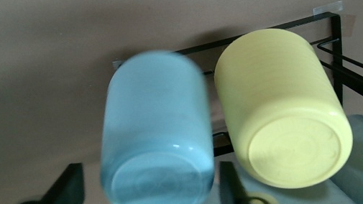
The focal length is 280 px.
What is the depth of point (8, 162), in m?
0.308
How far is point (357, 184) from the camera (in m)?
0.189
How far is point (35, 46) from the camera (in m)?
0.268
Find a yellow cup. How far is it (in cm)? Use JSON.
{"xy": [282, 106], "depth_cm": 12.9}
